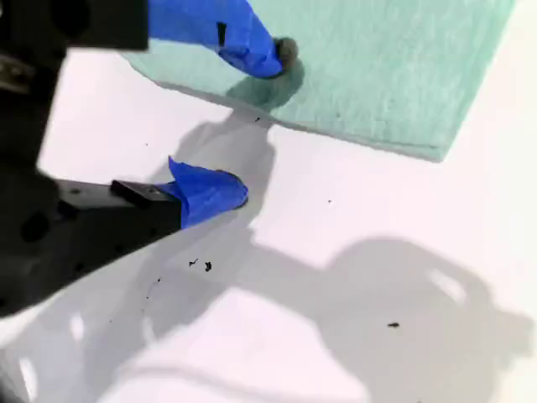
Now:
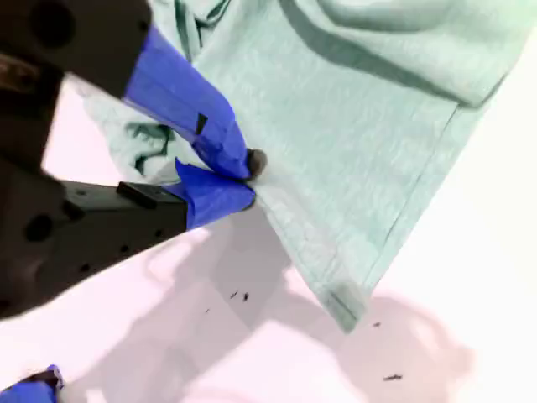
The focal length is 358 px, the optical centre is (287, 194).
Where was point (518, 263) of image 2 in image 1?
out of view
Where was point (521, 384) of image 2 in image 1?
out of view
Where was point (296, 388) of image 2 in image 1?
out of view
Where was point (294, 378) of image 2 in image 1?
out of view
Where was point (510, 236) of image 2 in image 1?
out of view
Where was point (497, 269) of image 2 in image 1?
out of view
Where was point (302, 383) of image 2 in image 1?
out of view
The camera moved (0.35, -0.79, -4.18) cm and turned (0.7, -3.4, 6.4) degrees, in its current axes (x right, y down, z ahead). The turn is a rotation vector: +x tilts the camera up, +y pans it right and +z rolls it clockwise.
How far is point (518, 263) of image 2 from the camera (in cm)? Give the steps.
In image 1: out of view, so can't triangulate
Depth by eye ≈ 14.5 cm
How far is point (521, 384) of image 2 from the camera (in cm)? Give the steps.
In image 1: out of view, so can't triangulate
Depth by eye ≈ 14.0 cm
